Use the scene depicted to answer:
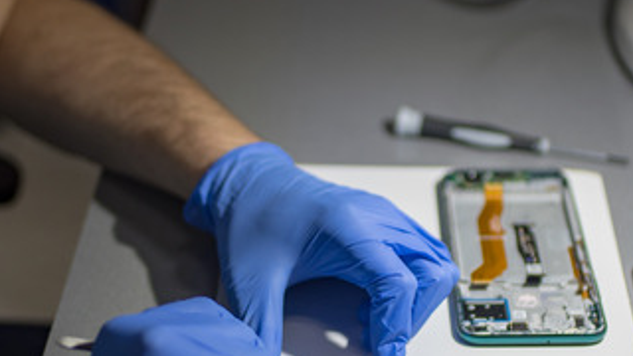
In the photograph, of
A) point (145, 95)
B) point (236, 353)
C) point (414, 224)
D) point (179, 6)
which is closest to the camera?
point (236, 353)

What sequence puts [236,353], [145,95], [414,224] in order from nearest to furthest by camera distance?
[236,353]
[414,224]
[145,95]

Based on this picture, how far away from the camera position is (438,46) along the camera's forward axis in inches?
49.5

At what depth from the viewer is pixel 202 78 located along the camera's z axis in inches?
47.5

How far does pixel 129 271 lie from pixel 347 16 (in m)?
0.45

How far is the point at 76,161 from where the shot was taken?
2.43 m

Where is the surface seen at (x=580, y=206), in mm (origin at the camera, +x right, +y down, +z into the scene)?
(218, 24, 999)

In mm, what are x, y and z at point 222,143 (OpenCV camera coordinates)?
(-81, -30, 1043)

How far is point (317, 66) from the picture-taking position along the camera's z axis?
1.23 metres

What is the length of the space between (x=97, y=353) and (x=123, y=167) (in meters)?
0.30

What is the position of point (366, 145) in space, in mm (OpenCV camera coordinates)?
(47, -30, 1118)

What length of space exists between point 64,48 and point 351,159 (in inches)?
12.1

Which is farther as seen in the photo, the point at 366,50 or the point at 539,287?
the point at 366,50

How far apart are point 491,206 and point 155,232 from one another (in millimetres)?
284

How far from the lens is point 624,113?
45.6 inches

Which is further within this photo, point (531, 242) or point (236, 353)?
point (531, 242)

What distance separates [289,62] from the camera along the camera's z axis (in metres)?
1.23

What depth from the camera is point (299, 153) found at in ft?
3.63

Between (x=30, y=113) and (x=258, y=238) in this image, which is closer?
(x=258, y=238)

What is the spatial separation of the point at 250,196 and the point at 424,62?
349 mm

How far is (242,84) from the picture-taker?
1198 mm

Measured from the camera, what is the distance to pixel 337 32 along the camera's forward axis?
4.20 ft

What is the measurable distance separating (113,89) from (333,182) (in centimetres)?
25
